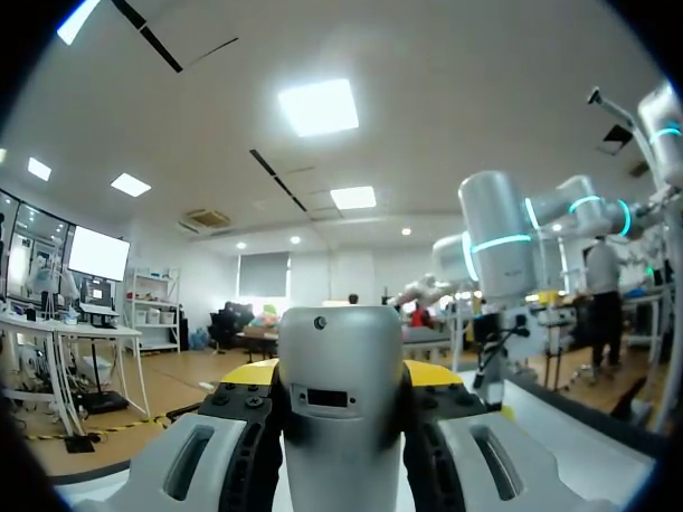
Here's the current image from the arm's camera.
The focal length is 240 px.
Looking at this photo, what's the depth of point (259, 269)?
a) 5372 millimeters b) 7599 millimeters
a
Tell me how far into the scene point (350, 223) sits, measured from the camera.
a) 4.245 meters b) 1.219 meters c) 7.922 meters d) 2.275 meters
a
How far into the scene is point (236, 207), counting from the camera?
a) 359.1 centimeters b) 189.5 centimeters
a
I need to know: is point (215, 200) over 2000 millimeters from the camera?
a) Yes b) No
a
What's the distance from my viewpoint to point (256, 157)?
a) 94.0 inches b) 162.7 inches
a
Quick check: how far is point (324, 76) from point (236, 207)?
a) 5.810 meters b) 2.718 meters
b
